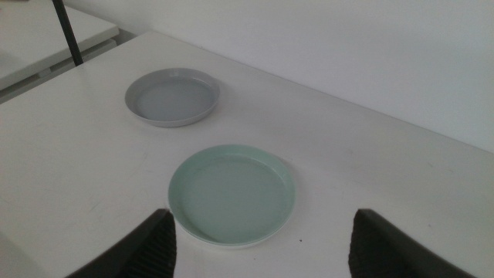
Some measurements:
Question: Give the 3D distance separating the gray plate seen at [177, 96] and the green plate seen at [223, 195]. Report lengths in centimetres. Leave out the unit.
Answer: 27.5

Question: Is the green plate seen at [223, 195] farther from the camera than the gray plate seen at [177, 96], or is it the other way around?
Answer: gray plate

